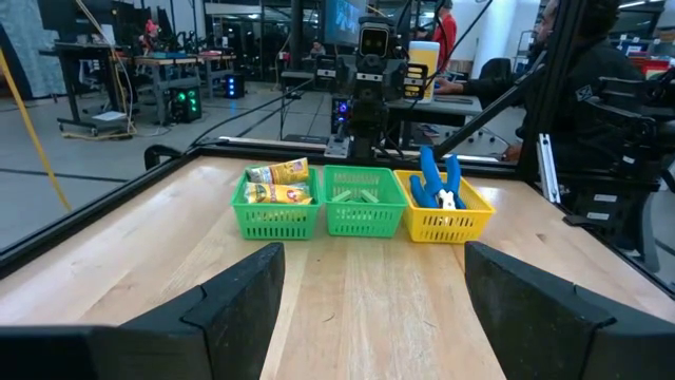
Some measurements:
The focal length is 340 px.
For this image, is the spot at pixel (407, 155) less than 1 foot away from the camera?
No.

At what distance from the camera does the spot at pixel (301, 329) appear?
Roughly 1.0 feet.

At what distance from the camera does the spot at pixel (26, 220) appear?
Roughly 7.1 feet.

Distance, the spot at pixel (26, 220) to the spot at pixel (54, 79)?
Roughly 10.1 feet.

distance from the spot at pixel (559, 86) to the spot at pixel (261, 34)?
Roughly 15.6 feet.

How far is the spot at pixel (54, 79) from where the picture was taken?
Roughly 14.0 feet.

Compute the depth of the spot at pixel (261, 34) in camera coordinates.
Roughly 15.4 feet.

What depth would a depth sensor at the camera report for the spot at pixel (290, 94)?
Roughly 4.7 feet.

